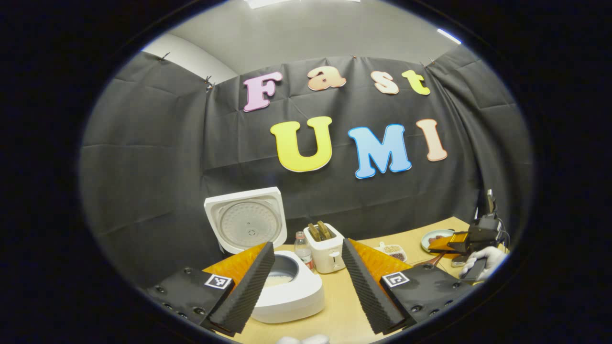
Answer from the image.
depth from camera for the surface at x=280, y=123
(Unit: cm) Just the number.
85.5
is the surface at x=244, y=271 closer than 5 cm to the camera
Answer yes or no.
No.
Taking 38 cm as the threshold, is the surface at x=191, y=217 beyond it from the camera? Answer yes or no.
Yes.
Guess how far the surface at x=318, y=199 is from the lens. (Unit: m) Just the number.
0.849
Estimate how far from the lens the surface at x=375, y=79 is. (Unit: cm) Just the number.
78.7
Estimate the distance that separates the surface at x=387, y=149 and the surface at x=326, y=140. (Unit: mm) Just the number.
368
